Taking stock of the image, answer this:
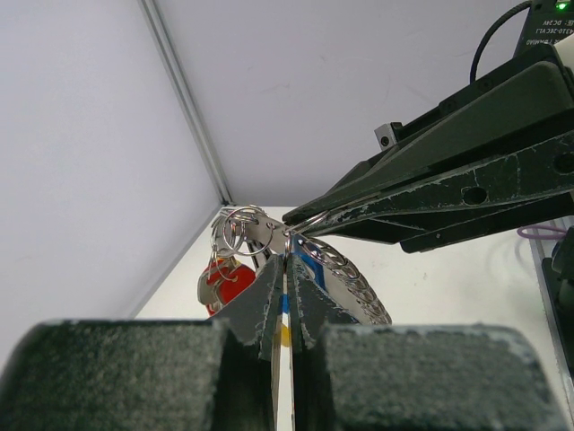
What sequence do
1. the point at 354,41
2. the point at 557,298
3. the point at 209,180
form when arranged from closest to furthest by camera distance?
1. the point at 557,298
2. the point at 354,41
3. the point at 209,180

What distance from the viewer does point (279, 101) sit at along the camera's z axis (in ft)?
2.54

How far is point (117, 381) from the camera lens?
3.1cm

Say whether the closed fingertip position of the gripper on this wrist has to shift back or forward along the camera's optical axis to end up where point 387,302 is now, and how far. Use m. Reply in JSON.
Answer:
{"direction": "forward", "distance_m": 0.436}

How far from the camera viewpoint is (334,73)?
0.69 meters

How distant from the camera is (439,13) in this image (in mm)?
563

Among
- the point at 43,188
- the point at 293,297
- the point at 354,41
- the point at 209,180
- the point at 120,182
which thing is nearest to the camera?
the point at 293,297

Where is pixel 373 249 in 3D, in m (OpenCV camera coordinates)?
(0.169, 0.059, 0.692)

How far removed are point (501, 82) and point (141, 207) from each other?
2.375 ft

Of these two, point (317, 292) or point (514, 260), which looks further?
point (514, 260)

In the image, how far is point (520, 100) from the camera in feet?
0.46

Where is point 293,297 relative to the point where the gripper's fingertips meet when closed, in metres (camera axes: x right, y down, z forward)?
(0.002, 0.004, -0.052)

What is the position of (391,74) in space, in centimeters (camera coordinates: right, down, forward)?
(19.3, -26.9, 65.0)

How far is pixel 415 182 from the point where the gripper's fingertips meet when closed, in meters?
0.07

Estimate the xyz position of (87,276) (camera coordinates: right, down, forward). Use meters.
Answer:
(-0.366, 0.104, 0.639)

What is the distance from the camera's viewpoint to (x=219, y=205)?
1.01 metres

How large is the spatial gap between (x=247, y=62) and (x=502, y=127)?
2.284ft

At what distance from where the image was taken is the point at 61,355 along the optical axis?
0.03m

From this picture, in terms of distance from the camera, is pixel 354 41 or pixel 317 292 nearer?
pixel 317 292

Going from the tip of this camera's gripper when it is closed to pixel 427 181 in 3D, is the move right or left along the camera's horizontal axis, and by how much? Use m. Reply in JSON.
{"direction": "right", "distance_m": 0.061}

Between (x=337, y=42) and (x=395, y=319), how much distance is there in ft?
1.65

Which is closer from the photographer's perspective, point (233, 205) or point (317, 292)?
point (317, 292)

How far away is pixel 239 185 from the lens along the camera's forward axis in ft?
3.23

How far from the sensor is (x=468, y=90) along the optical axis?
0.545ft

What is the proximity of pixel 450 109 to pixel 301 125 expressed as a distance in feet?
2.09

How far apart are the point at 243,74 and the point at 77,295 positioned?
1.810 feet

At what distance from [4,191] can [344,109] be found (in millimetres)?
608
